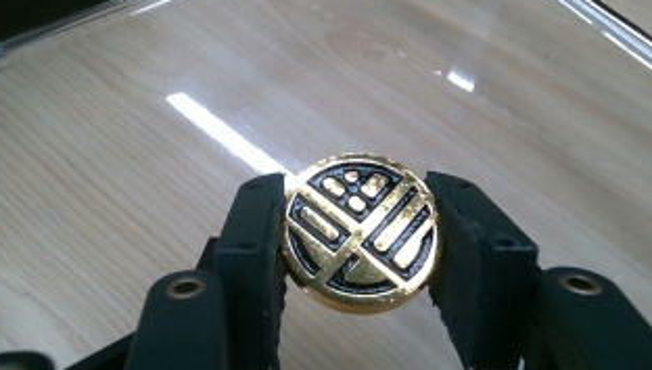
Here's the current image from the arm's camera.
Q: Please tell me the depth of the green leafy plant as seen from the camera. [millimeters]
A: green leafy plant not visible
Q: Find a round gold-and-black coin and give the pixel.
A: (360, 235)
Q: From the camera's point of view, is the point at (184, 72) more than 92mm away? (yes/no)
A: yes
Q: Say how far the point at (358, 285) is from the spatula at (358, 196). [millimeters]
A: no spatula visible
